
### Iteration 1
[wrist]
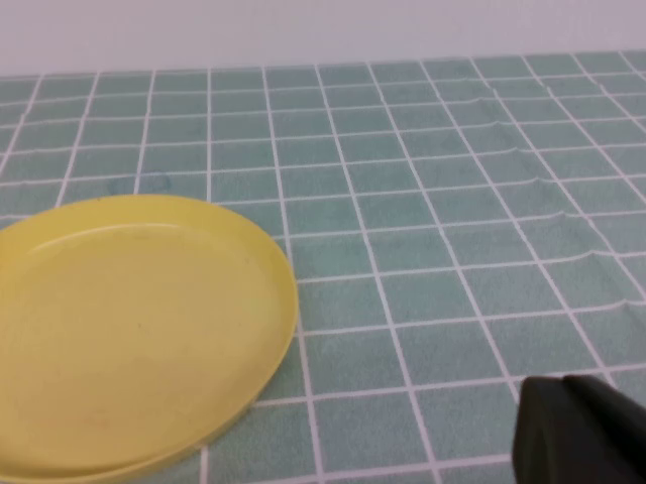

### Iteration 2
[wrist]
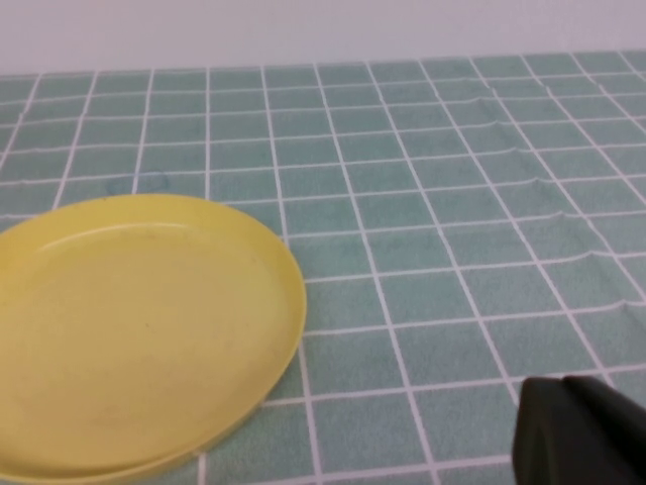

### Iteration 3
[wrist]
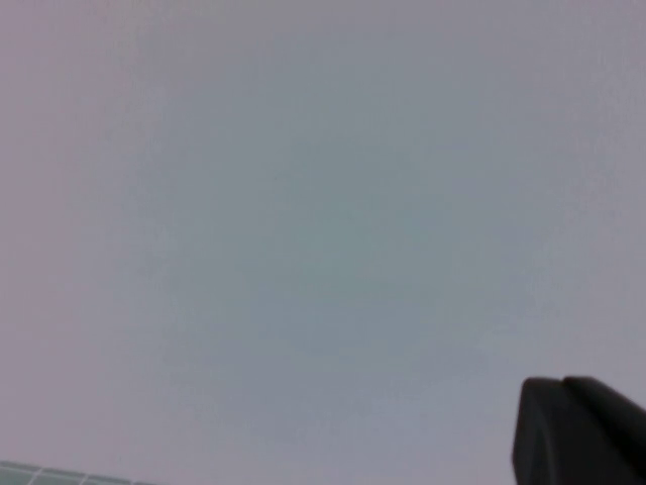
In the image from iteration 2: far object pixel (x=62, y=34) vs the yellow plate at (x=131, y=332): Pixel (x=62, y=34).
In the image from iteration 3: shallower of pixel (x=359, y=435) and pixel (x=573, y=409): Pixel (x=573, y=409).
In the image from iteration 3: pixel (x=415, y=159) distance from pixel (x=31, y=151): 11.2 in.
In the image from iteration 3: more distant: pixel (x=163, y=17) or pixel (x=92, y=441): Pixel (x=92, y=441).
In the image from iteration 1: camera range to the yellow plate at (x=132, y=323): 11.7 in.
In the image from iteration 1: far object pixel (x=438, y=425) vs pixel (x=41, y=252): Pixel (x=41, y=252).
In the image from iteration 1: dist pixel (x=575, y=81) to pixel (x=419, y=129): 6.0 in.
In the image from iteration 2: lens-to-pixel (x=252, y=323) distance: 11.8 in.
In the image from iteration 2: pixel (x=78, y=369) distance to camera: 10.9 in.
